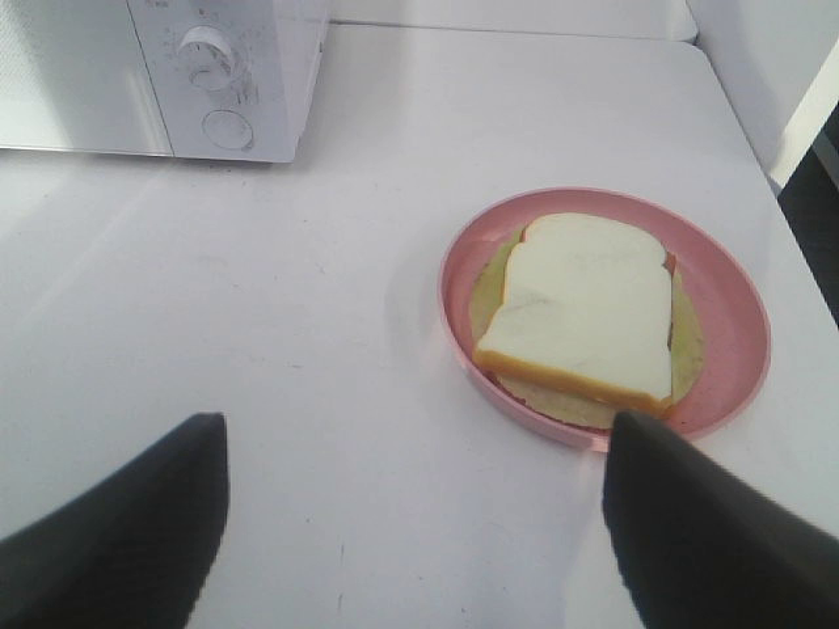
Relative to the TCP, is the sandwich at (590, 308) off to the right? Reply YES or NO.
YES
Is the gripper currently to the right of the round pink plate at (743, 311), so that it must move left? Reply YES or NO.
NO
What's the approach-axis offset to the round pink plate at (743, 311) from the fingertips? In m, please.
Roughly 0.290 m.
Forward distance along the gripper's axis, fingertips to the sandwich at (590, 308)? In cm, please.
26.0 cm or so.
